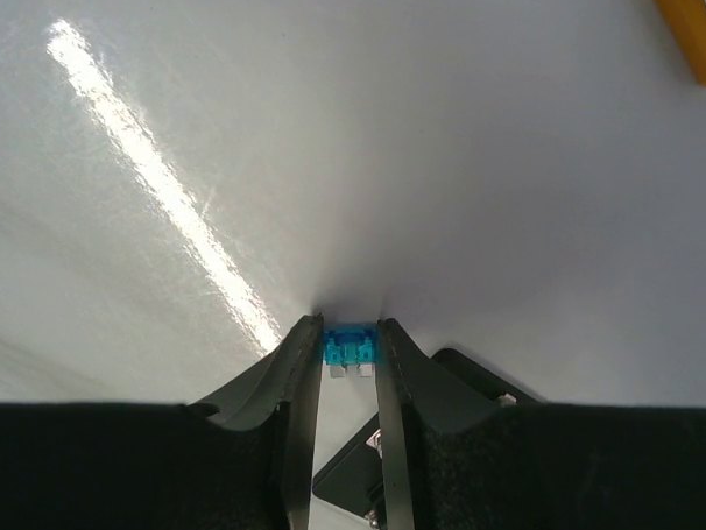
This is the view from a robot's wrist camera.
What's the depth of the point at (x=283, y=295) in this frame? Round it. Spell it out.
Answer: Fifteen centimetres.
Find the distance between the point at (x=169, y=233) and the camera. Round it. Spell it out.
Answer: Fourteen centimetres.
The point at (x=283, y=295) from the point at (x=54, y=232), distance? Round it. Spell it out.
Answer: Seven centimetres.
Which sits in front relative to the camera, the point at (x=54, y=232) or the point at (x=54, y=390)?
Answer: The point at (x=54, y=232).
